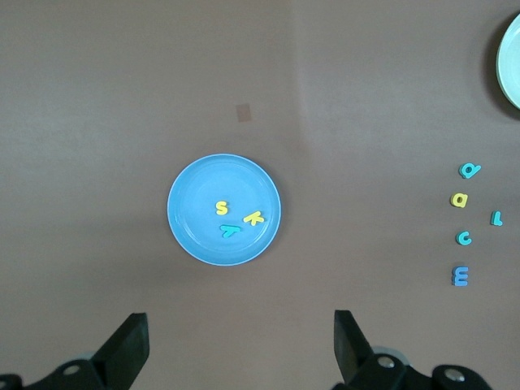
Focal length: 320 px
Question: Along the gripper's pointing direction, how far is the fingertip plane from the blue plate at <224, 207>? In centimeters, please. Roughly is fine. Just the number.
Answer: 40

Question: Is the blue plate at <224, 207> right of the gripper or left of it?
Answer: left

